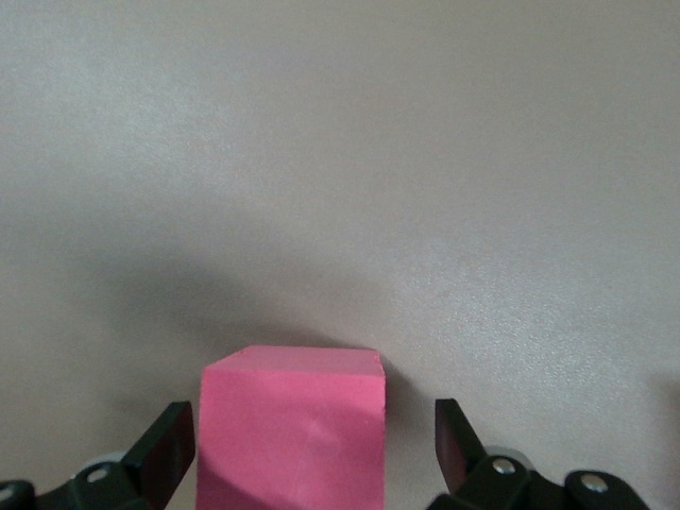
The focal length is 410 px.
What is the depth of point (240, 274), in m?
0.194
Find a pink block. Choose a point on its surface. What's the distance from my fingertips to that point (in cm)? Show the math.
Where the fingertips would meet: at (315, 406), depth ≈ 16.4 cm
Pink block: at (291, 422), depth ≈ 12.8 cm
Forward = object depth - fingertip depth = 12.8 - 16.4 = -3.6 cm
Right of the fingertips ≈ -0.5 cm
Down from the fingertips ≈ -0.8 cm
Straight-line distance = √(forward² + right² + down²) = √((-3.6)² + (-0.5)² + (-0.8)²) = 3.7 cm
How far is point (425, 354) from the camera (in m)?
0.187
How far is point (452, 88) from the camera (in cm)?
19.9
